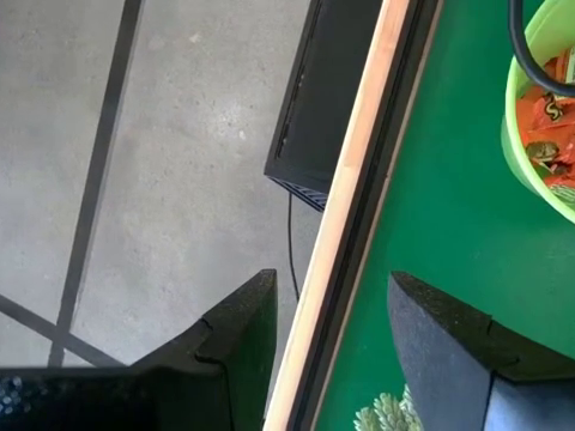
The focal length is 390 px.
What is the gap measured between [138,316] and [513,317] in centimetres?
141.2

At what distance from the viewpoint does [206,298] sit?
1.36 m

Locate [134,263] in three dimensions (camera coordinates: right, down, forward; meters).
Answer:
(-0.568, 0.181, 1.458)

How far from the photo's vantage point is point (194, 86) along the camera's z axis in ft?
4.39

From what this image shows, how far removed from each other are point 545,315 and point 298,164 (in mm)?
493

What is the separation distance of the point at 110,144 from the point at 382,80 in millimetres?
1390

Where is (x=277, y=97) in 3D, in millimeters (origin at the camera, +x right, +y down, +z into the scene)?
(-32, -374, 1237)

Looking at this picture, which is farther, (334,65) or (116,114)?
(116,114)

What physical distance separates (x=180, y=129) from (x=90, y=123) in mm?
410

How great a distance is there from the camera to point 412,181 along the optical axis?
31.6 centimetres

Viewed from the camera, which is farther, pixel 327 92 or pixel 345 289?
pixel 327 92

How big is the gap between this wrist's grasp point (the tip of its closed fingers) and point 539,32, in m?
0.19

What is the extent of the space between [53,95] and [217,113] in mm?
752

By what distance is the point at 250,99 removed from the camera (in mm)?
1268

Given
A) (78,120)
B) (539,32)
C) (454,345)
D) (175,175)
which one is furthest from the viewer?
(78,120)

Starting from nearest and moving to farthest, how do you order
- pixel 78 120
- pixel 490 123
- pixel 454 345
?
pixel 454 345 < pixel 490 123 < pixel 78 120

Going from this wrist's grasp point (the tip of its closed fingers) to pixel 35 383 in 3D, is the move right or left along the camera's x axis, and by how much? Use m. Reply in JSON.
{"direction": "left", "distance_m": 0.036}

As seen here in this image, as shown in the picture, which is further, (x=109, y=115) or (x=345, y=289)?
(x=109, y=115)

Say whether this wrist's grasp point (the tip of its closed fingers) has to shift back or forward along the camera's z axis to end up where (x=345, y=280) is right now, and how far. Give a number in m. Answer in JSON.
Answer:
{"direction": "forward", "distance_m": 0.220}

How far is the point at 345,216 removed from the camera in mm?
325

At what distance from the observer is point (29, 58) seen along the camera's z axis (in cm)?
159.8

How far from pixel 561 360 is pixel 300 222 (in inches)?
45.94

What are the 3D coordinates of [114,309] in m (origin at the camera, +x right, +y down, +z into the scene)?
(-0.664, 0.362, 1.502)

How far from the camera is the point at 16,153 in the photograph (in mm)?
1650

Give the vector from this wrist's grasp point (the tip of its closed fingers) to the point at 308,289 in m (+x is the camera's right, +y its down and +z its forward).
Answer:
(0.006, 0.046, 0.241)

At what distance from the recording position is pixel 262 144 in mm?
1262

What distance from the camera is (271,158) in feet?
2.43
